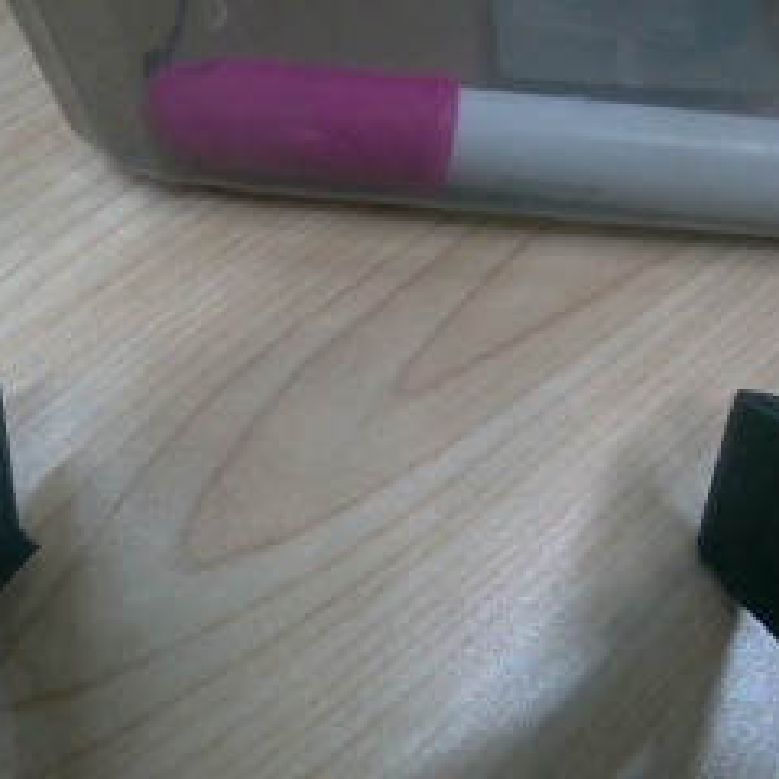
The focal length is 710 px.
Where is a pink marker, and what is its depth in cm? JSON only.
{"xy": [410, 134], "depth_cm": 10.4}
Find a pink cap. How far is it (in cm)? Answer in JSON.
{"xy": [251, 118], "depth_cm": 10.5}
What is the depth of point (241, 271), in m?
0.12
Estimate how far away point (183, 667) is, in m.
0.09
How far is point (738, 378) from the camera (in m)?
0.11
